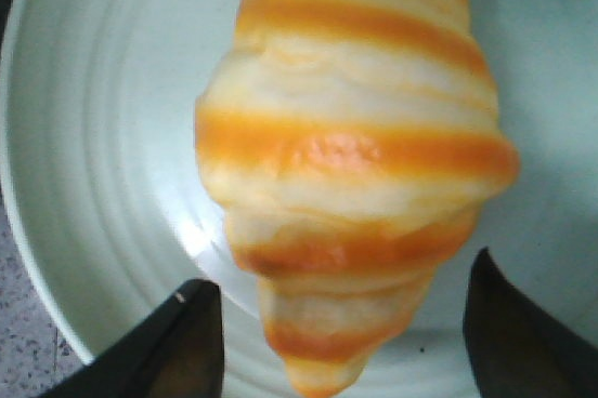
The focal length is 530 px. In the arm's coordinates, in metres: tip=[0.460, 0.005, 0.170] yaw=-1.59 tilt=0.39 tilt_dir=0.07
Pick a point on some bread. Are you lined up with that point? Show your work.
Bread: at (353, 151)
Where the gripper would land: (345, 303)
Offset right in the picture ~ 0.002 m
Offset up in the picture ~ 0.035 m
Picture right, in the arm's axes = (cos(yaw), sin(yaw)) = (cos(-1.59), sin(-1.59)) = (-0.019, -1.000)
Picture up, in the arm's axes = (-sin(yaw), cos(yaw)) = (1.000, -0.019)
Move = offset right * picture right + offset up * picture up = 0.002 * (-0.019, -1.000) + 0.035 * (1.000, -0.019) = (0.035, -0.003) m
Target = tip + move = (0.460, 0.005) + (0.035, -0.003) = (0.495, 0.002) m
Distance to move = sqrt(0.035**2 + (-0.003)**2) = 0.035 m
Lined up (within 0.02 m)? 0.035 >= 0.02, so no
